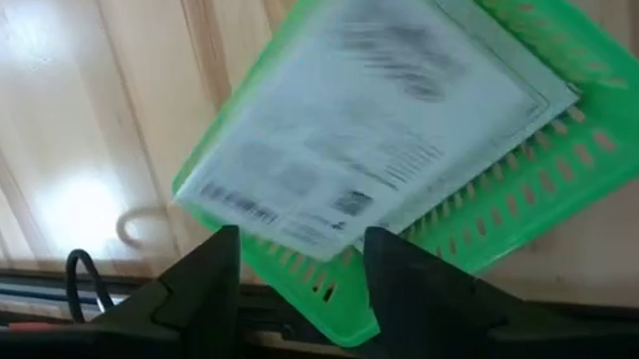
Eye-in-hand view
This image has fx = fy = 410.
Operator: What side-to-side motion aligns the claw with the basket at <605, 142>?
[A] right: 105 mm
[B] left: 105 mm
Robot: [A] right: 105 mm
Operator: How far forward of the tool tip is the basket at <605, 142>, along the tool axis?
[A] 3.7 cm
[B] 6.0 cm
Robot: [A] 3.7 cm
